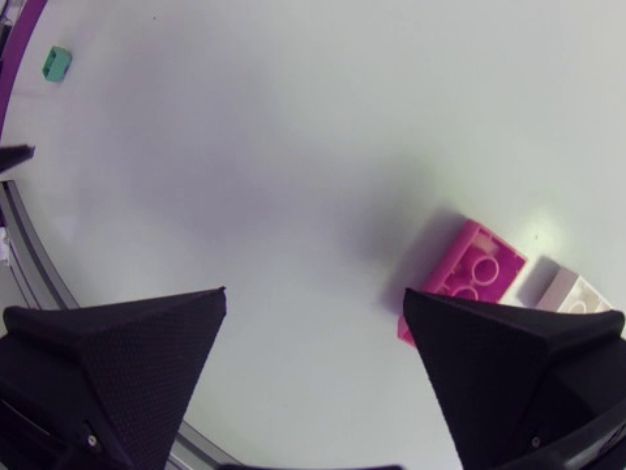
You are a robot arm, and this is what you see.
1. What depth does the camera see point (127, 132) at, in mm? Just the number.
178
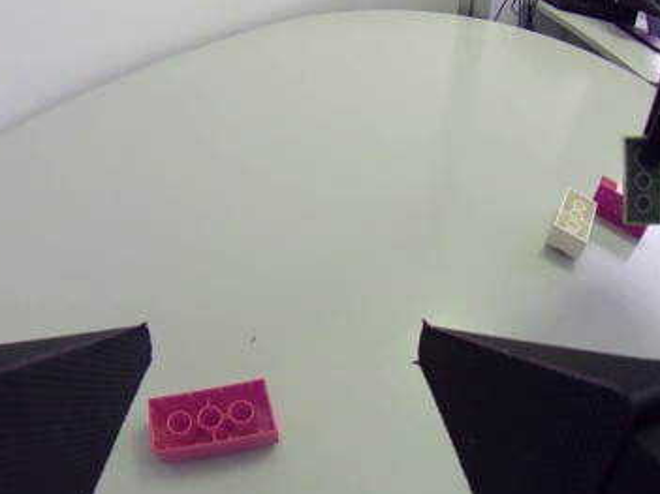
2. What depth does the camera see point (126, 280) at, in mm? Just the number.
280
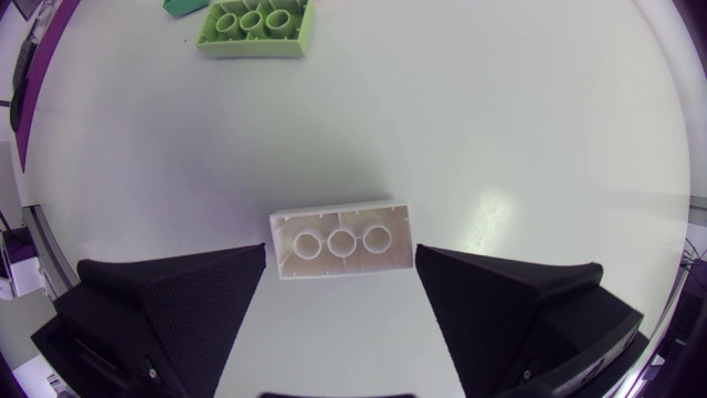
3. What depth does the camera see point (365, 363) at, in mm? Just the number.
137
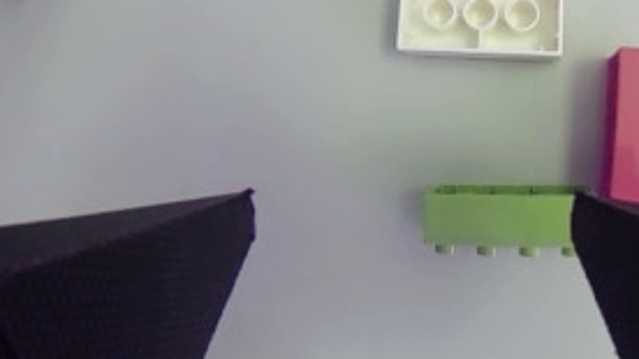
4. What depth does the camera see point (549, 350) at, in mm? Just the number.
206
